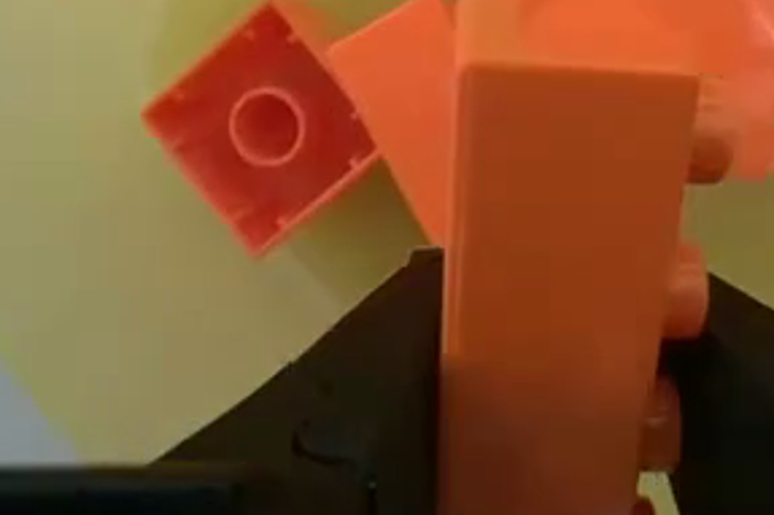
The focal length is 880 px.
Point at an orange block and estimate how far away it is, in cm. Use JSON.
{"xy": [575, 63], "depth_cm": 7.2}
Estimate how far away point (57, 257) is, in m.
0.180
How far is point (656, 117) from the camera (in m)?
0.073
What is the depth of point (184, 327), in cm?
17.6
